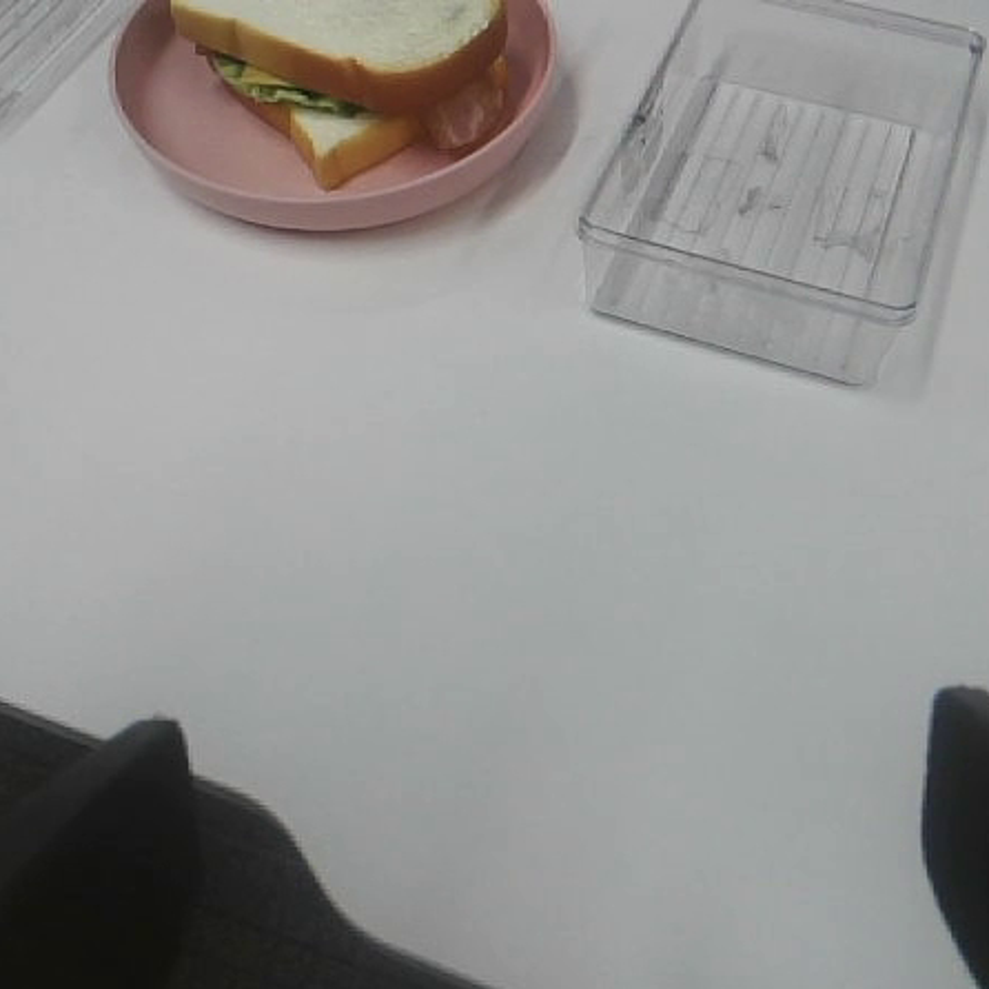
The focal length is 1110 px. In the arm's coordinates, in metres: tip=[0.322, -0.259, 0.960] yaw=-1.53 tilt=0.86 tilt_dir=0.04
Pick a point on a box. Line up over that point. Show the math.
Box: at (761, 211)
Spot straight below the gripper: (522, 973)
Error right in the picture ≈ 0.109 m
Error up in the picture ≈ 0.318 m
Picture right, in the arm's axes = (cos(yaw), sin(yaw)) = (cos(-1.53), sin(-1.53)) = (0.041, -0.999)
Picture up, in the arm's axes = (-sin(yaw), cos(yaw)) = (0.999, 0.041)
Move = error right × picture right + error up × picture up = 0.109 × (0.041, -0.999) + 0.318 × (0.999, 0.041) = (0.322, -0.096) m
Goal = tip + move = (0.322, -0.259) + (0.322, -0.096) = (0.644, -0.355) m
Length of the move = √(0.322² + (-0.096)²) = 0.336 m
Lined up to begin with (within 0.02 m)? 0.336 ≥ 0.02, so no
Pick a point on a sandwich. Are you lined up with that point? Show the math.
Sandwich: at (362, 78)
Spot straight below the gripper: (522, 973)
Error right in the picture ≈ -0.068 m
Error up in the picture ≈ 0.349 m
Picture right, in the arm's axes = (cos(yaw), sin(yaw)) = (cos(-1.53), sin(-1.53)) = (0.041, -0.999)
Picture up, in the arm's axes = (-sin(yaw), cos(yaw)) = (0.999, 0.041)
Move = error right × picture right + error up × picture up = -0.068 × (0.041, -0.999) + 0.349 × (0.999, 0.041) = (0.346, 0.082) m
Goal = tip + move = (0.322, -0.259) + (0.346, 0.082) = (0.668, -0.177) m
Length of the move = √(0.346² + 0.082²) = 0.356 m
Lined up (within 0.02 m)? 0.356 ≥ 0.02, so no
